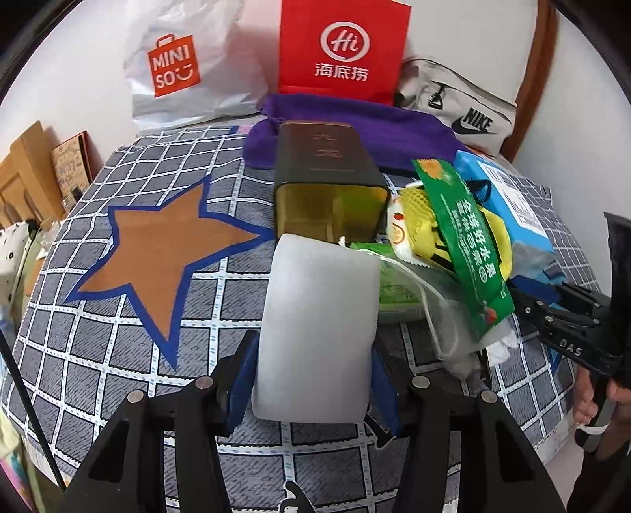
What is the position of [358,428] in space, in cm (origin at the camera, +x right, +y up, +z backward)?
(2.7, -8.9, -11.9)

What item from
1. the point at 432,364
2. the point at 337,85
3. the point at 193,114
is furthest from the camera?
the point at 337,85

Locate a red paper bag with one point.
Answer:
(343, 51)

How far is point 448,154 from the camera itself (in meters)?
0.336

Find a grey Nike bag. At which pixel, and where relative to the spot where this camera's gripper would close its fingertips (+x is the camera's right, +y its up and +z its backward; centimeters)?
(462, 111), offset (31.9, 38.2, -22.2)

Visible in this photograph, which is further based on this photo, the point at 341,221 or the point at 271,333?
the point at 341,221

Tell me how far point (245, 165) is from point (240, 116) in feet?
0.657

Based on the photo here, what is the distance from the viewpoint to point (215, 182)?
0.748ft

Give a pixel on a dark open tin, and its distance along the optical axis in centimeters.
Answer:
(327, 186), 14.7 centimeters

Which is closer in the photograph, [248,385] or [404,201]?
[248,385]

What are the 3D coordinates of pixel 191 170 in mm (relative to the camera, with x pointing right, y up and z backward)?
(-144, 124, -246)

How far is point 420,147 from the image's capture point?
34.2 cm

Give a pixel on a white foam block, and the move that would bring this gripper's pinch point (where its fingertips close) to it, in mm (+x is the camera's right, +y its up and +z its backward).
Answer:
[320, 324], offset (4, 15, 34)

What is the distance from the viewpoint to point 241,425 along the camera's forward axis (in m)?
0.114

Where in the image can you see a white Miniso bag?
[185, 67]

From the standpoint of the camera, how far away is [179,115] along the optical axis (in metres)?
0.299

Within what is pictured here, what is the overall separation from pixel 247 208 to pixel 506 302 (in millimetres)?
221

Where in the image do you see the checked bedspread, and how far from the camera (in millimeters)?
[118, 347], 126 millimeters

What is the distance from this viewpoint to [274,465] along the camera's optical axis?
10.1 cm

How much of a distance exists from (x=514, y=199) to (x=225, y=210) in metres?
0.305

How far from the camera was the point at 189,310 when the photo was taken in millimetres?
150

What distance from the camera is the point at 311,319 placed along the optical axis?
0.096 meters
